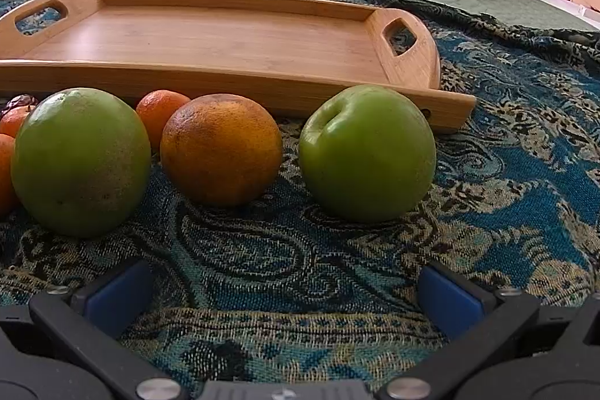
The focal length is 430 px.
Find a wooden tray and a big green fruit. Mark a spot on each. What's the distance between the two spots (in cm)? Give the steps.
Wooden tray: at (285, 53), depth ≈ 32.5 cm
Big green fruit: at (368, 154), depth ≈ 15.5 cm
Gap in the image plane ≈ 8.8 cm
Depth gap = 32.5 - 15.5 = 17.0 cm
Total distance = √(gap in the image plane² + depth gap²) = √(8.8² + 17.0²) = 19.1 cm
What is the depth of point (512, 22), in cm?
66.7
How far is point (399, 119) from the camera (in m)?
0.16
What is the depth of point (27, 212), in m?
0.14
